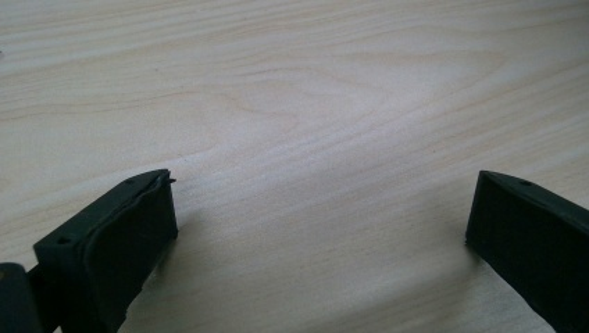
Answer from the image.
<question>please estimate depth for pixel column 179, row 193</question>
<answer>0.104m</answer>
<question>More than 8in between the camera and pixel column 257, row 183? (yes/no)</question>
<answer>no</answer>
